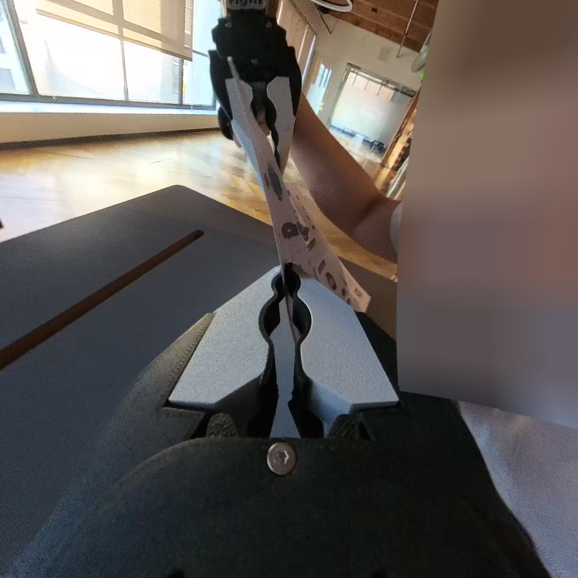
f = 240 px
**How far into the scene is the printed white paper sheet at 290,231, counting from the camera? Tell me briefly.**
The printed white paper sheet at 290,231 sits 0.16 meters from the camera.

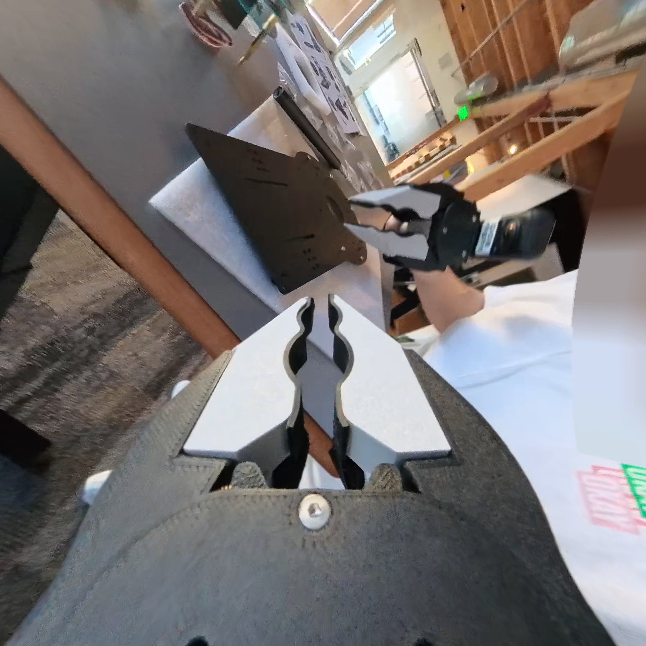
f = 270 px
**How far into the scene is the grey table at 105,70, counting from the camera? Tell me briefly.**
The grey table at 105,70 sits 0.15 meters from the camera.

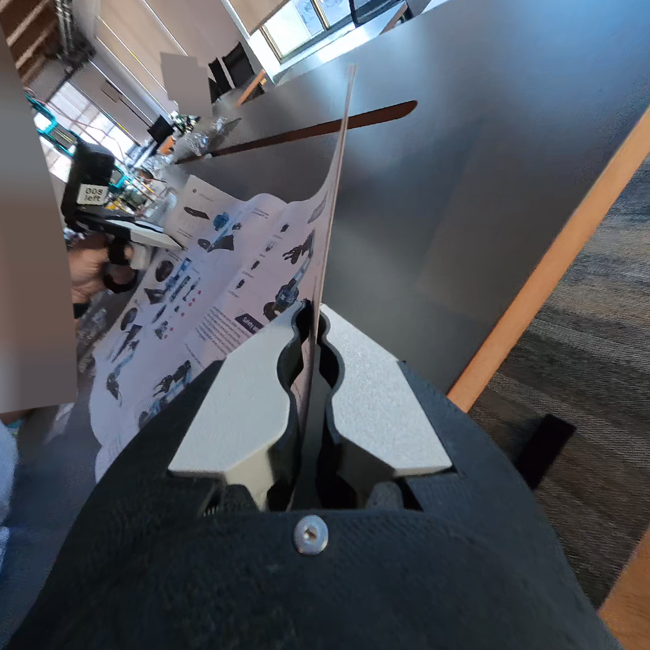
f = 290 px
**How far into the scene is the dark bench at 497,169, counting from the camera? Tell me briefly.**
The dark bench at 497,169 sits 0.17 meters from the camera.

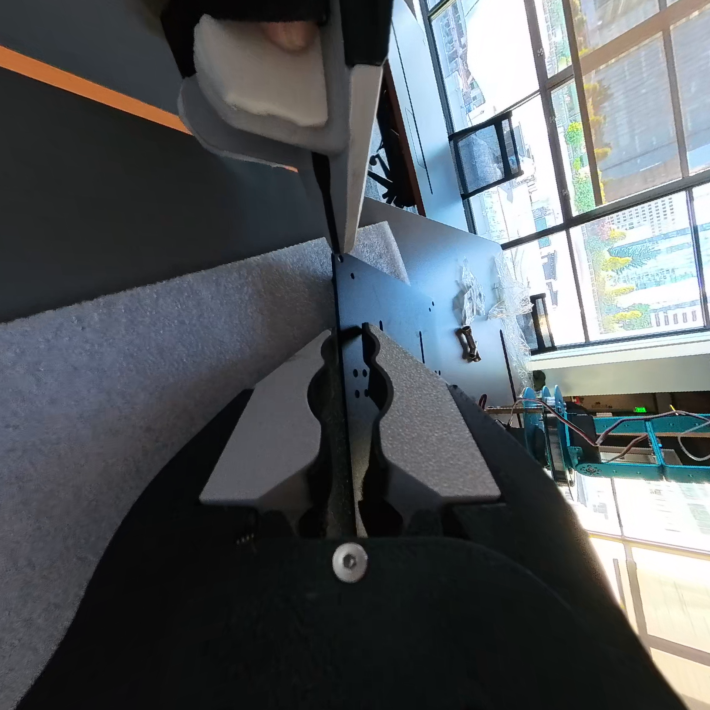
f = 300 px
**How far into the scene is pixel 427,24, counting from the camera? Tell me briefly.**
Pixel 427,24 sits 3.07 meters from the camera.

